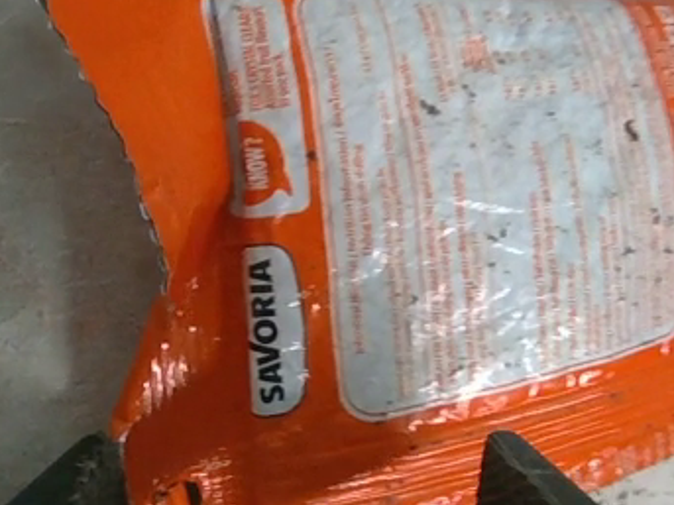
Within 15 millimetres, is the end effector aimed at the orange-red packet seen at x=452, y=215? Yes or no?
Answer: No
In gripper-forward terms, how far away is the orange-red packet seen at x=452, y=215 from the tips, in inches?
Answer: ~0.7 inches
